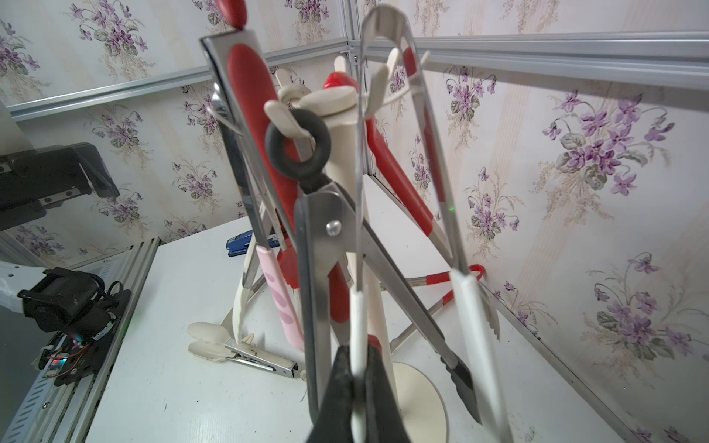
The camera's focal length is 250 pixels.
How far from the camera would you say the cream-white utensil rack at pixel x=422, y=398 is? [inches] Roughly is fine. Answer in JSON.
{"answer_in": 14}

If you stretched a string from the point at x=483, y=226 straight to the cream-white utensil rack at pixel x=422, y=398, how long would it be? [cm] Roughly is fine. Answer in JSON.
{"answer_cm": 31}

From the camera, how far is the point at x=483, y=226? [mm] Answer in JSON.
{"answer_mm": 503}

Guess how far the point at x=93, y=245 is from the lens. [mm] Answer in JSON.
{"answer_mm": 750}

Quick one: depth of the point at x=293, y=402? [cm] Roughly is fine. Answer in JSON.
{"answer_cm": 39}

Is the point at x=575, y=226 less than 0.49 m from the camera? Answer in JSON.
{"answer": true}

